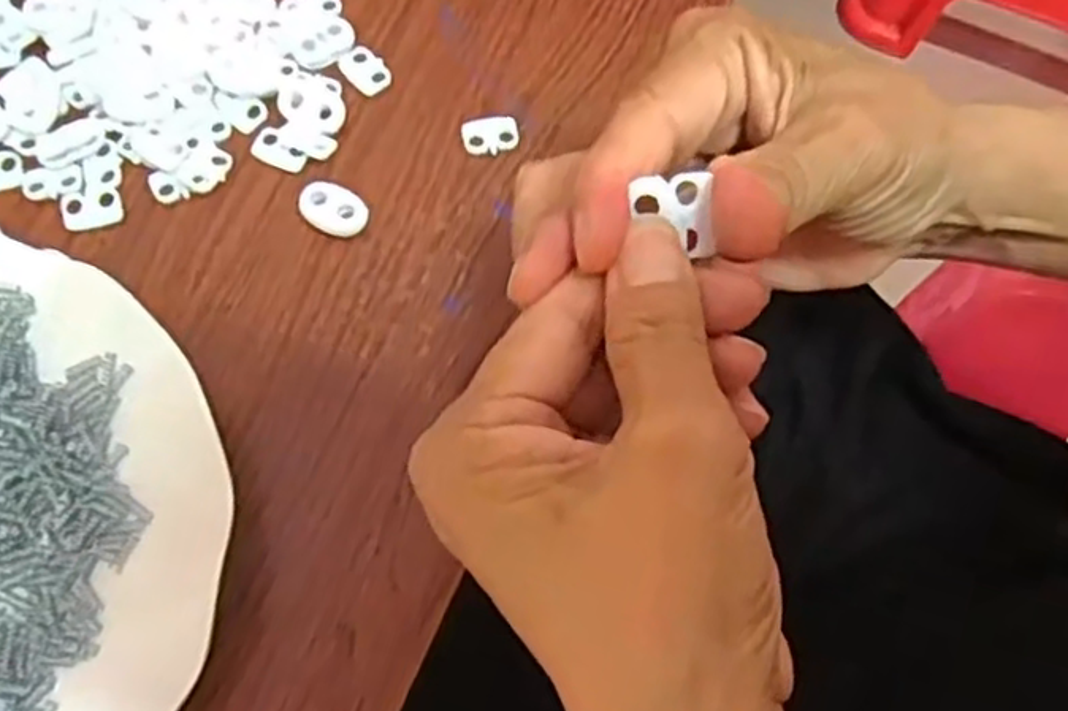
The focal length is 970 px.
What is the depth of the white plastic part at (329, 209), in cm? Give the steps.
Opposite edges: (298, 209), (369, 209)
Physical size: about 2.3 cm
Size in the image = 369 - 298 = 71 px
Distance from the camera = focal length * physical size / size in the image = 970 * 2.3 / 71 = 31.4 cm
